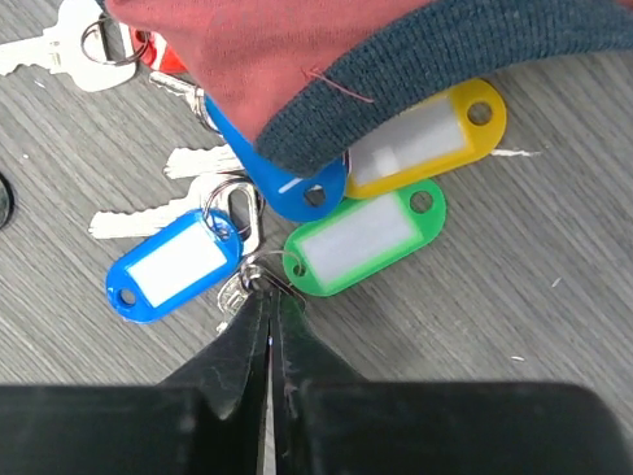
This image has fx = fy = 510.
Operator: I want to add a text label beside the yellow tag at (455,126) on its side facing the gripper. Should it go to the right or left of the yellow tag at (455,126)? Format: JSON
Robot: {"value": "left"}
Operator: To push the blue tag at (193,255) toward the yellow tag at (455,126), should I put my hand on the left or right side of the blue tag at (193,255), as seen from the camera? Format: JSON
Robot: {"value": "left"}
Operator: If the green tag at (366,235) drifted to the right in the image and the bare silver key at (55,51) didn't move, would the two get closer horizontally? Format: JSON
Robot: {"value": "no"}
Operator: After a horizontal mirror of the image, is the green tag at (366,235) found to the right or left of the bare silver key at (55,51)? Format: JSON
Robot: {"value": "left"}
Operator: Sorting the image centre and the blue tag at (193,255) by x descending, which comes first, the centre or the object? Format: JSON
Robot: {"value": "the centre"}
